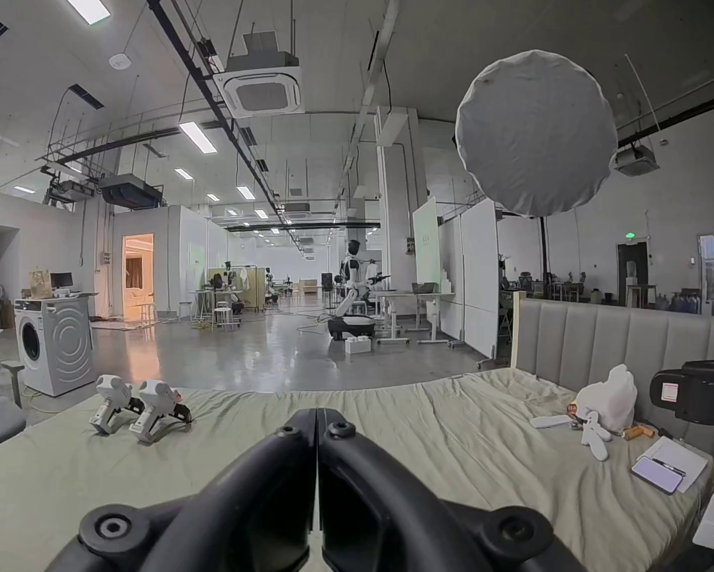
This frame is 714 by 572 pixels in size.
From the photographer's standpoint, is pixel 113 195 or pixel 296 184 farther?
pixel 296 184

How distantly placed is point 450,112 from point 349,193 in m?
3.616

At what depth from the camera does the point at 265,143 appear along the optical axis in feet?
23.546

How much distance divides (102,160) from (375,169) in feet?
24.658

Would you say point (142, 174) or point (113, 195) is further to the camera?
point (142, 174)

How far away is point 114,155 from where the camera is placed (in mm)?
5215

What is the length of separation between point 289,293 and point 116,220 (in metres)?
5.350

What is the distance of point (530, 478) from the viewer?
514 millimetres

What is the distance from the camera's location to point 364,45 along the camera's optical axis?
4.032 m

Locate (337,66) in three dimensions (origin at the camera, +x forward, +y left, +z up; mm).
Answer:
(4589, 231, 4317)

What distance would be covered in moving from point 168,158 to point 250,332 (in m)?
5.551

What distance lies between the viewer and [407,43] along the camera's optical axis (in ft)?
12.763

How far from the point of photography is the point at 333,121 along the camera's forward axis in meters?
6.458

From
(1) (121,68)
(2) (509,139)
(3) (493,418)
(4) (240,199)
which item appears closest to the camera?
(3) (493,418)

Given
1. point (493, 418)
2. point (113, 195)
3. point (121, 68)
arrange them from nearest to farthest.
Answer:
point (493, 418), point (121, 68), point (113, 195)

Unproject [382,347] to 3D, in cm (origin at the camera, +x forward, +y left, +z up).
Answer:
(400.9, -36.5, -86.4)

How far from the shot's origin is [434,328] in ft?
13.793

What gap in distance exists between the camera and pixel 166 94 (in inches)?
166.18

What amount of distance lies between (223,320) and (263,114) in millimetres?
4222

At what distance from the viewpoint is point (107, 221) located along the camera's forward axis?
553.6cm

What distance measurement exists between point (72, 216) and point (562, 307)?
9211 mm

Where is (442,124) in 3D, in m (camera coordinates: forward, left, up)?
(6.639, -2.376, 4.198)

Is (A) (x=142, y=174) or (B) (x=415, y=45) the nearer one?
(B) (x=415, y=45)
